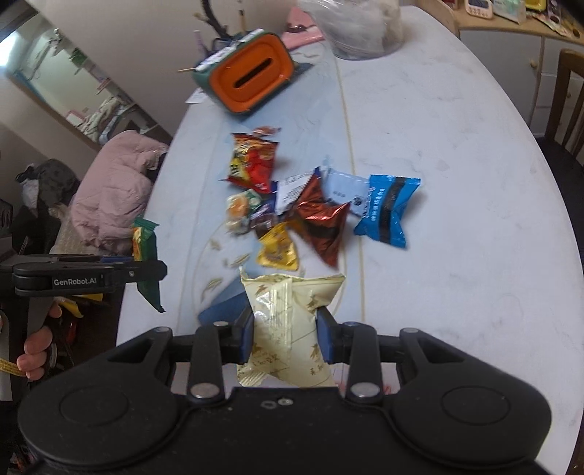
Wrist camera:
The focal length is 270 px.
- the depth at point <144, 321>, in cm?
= 44.8
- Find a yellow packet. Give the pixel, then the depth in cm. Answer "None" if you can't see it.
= <279, 250>, 35.1 cm
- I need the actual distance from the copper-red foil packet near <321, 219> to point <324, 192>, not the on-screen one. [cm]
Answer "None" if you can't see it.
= 6.4
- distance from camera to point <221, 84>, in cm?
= 46.4
